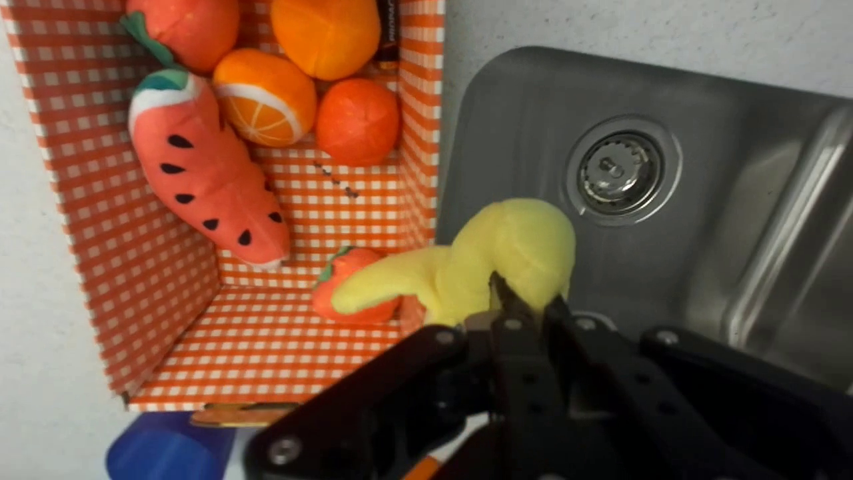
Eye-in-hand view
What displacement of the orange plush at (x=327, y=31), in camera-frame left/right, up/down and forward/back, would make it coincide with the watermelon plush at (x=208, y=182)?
left: 0.070 m; down: 0.073 m; forward: 0.023 m
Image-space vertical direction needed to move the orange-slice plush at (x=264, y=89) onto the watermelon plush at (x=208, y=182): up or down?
down
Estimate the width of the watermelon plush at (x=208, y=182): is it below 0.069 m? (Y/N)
Y
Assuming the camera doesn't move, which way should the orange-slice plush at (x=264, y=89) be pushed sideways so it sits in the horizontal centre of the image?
right
